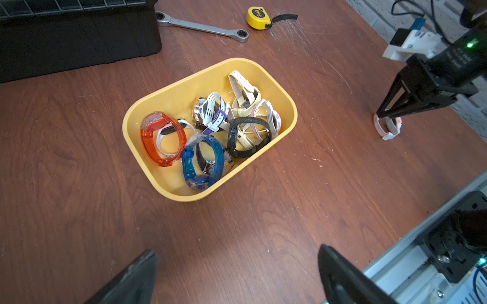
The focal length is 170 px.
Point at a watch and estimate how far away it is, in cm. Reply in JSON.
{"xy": [156, 119], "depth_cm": 25.1}
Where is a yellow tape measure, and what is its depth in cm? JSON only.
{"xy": [259, 20], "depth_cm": 42.5}
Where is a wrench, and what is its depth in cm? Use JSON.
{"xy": [239, 35], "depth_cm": 42.7}
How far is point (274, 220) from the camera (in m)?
0.269
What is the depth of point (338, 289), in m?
0.078
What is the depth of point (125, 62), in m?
0.344
